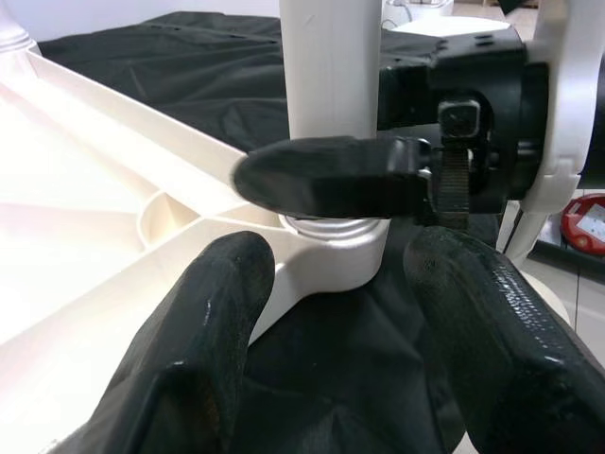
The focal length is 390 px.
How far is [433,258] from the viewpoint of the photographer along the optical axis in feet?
0.284

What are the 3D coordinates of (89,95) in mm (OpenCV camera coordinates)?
(-162, -98, 280)

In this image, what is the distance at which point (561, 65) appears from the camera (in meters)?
0.098

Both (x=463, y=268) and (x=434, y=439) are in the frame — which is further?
(x=434, y=439)

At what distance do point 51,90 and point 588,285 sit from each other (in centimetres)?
116.9

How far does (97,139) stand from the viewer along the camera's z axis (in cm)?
23.8

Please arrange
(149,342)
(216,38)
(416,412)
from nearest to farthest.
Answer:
(149,342) → (416,412) → (216,38)

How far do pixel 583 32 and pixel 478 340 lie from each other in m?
0.083

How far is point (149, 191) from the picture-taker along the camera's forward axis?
196 millimetres

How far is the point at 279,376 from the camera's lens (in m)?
0.140

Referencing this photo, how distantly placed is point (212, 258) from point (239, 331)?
16 millimetres

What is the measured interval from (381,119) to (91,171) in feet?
0.588

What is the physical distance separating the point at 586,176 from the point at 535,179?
0.046ft

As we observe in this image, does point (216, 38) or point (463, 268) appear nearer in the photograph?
point (463, 268)

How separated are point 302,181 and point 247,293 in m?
0.041

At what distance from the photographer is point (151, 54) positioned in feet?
1.408

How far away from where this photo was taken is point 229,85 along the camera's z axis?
35.2cm

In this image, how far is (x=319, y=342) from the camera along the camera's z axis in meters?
0.150

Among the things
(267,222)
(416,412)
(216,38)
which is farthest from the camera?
(216,38)

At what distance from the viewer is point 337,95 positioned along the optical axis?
12.7 cm

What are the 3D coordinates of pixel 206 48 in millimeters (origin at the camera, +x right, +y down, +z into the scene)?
(-117, -208, 439)

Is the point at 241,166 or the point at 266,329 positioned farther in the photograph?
the point at 266,329

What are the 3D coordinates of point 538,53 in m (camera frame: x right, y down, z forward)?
(0.064, -0.048, 0.104)
